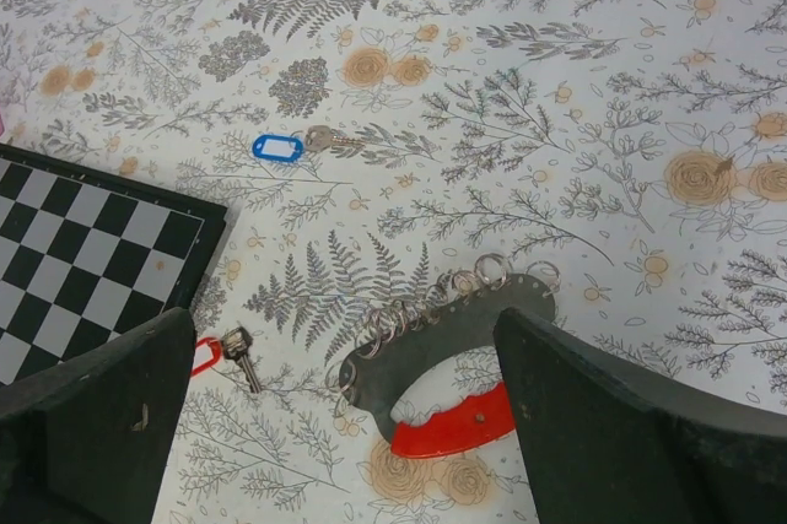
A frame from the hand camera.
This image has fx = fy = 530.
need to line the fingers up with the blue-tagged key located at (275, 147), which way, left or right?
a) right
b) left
b
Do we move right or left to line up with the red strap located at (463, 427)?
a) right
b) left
a
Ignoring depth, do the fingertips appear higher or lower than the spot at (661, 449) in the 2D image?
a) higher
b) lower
a
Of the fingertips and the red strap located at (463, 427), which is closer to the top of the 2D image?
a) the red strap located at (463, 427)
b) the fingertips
b
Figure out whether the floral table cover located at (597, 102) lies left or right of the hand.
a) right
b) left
a
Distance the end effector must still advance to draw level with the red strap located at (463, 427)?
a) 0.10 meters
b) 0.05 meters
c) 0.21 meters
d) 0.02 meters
b
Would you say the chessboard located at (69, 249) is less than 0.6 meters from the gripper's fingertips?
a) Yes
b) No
a
